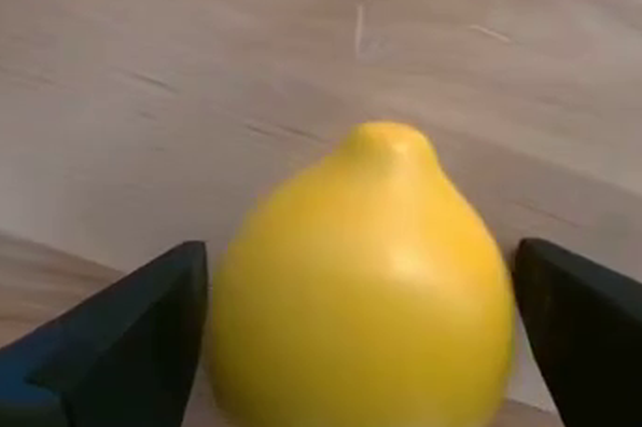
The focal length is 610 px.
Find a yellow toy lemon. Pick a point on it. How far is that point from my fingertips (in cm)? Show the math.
Where the fingertips would meet: at (374, 270), depth ≈ 10.9 cm
Yellow toy lemon: at (362, 327), depth ≈ 8.9 cm
Ahead = object depth − fingertip depth = 8.9 − 10.9 = -2.0 cm
Right of the fingertips ≈ -0.4 cm
Down from the fingertips ≈ 0.5 cm
Straight-line distance = √(ahead² + right² + down²) = √((-2.0)² + (-0.4)² + 0.5²) = 2.1 cm
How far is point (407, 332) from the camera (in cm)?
8.9
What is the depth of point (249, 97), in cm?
10.9
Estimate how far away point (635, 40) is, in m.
0.106
